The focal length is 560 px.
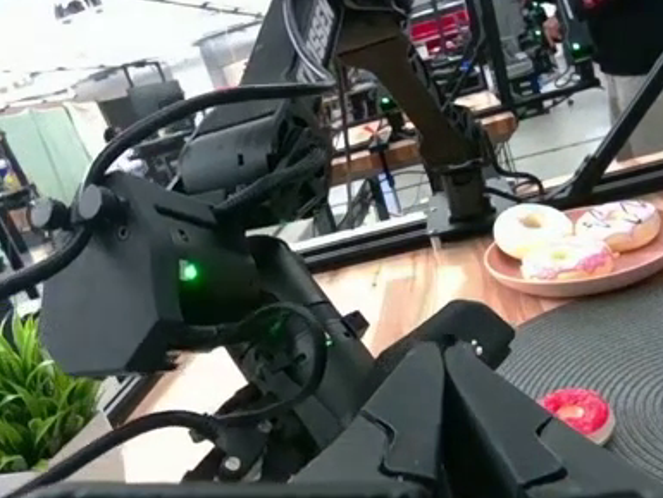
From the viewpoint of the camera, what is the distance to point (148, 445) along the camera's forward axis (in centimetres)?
50.5

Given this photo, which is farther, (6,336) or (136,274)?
(6,336)

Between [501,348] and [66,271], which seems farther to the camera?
[66,271]

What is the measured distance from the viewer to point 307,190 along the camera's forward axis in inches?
11.20

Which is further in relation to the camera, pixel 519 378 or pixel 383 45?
pixel 383 45

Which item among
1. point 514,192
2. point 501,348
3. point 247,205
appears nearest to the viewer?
point 501,348

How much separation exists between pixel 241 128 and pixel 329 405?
0.476 feet

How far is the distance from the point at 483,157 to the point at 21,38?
424.4cm

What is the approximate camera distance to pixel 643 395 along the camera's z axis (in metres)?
0.337

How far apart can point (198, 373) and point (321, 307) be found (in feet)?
1.257

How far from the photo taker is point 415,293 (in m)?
0.626

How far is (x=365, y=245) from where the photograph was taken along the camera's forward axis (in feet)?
2.653

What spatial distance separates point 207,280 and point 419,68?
1.318 ft

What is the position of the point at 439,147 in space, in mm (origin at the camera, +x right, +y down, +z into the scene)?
(135, -125, 683)

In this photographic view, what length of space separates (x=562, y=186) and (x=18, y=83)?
4.335 meters

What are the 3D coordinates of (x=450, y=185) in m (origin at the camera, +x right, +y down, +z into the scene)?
(0.159, -0.084, 0.732)

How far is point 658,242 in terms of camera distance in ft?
1.637

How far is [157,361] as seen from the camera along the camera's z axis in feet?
0.722

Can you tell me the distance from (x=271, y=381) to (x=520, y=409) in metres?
0.203

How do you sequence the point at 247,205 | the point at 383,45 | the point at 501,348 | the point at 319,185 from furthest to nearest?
1. the point at 383,45
2. the point at 319,185
3. the point at 247,205
4. the point at 501,348

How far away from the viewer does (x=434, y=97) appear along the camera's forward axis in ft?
1.972

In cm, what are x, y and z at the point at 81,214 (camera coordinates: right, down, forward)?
(-9.6, -1.3, 23.0)

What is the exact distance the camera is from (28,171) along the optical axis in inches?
152.09
